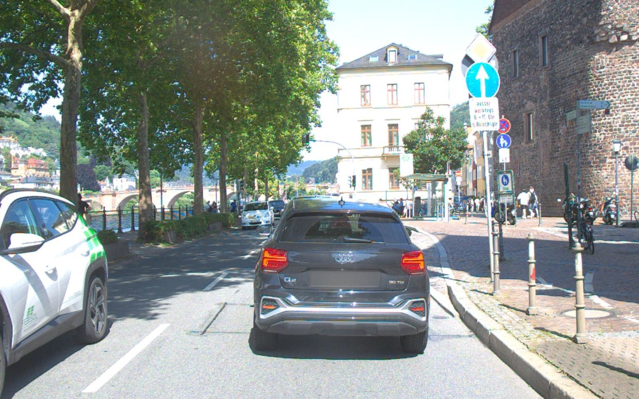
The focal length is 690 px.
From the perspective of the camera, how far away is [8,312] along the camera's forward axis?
5.40m

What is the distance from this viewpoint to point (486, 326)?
765cm

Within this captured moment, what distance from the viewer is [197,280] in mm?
13443

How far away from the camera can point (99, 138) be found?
4032 centimetres

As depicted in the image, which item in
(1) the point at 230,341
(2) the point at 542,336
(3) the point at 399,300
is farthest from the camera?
(1) the point at 230,341

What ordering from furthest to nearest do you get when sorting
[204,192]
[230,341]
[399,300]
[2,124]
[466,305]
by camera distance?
[204,192] > [2,124] > [466,305] > [230,341] > [399,300]

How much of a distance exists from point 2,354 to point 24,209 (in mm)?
1564

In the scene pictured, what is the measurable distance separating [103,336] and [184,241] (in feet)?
67.8

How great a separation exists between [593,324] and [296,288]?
10.5ft

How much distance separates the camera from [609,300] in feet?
28.4

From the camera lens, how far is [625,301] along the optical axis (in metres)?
8.50

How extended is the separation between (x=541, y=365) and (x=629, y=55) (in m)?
37.3

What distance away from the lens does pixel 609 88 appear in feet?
129

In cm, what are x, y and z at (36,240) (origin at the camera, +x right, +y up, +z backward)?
(-250, -35, -615)

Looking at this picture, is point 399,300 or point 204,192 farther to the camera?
point 204,192

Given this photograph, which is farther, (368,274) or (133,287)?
(133,287)

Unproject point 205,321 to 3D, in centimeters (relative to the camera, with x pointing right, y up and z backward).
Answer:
(-140, -142, -846)

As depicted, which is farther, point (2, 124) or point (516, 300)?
point (2, 124)

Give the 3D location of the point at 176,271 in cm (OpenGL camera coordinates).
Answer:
(-319, -153, -1546)

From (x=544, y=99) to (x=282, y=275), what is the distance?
43.3 m

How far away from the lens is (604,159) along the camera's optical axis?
39.4m

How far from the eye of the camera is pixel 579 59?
41294 millimetres

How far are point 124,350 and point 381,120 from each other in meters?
62.8
